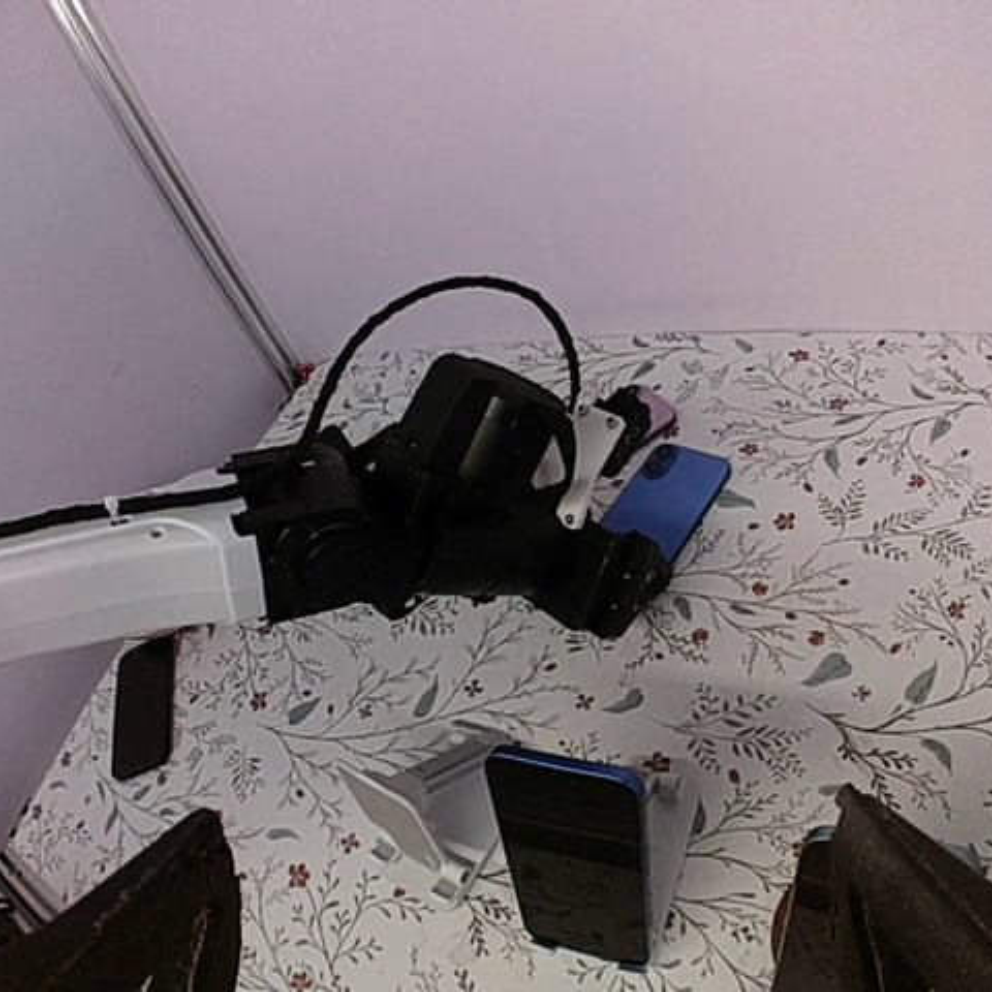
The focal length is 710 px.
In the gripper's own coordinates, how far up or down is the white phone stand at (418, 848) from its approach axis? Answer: Down 25.4 cm
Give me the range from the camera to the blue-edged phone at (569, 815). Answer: About 27.4 cm
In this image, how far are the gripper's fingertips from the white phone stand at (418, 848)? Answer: About 31.9 cm
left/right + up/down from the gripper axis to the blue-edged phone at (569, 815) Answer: Right 1.9 cm, then down 15.2 cm
